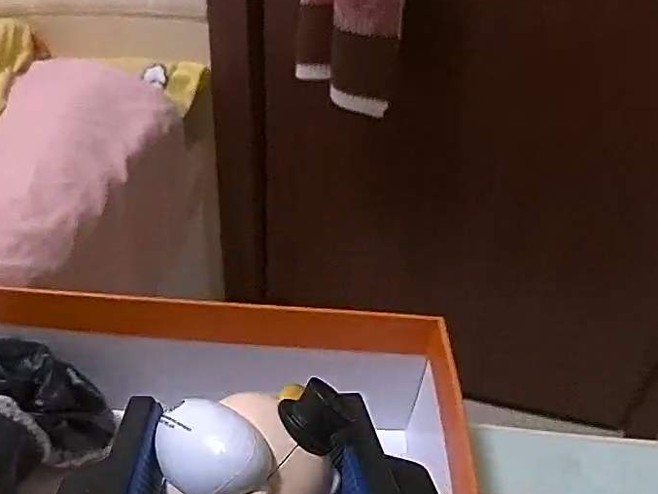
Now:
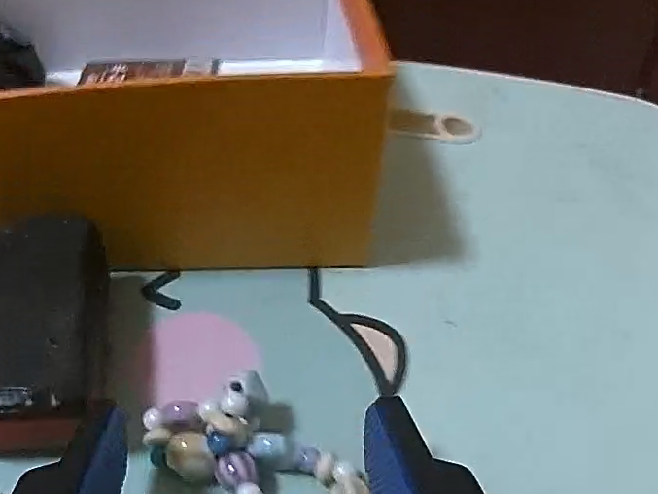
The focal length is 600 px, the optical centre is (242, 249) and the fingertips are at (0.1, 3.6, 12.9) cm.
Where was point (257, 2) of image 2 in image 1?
[349, 377]
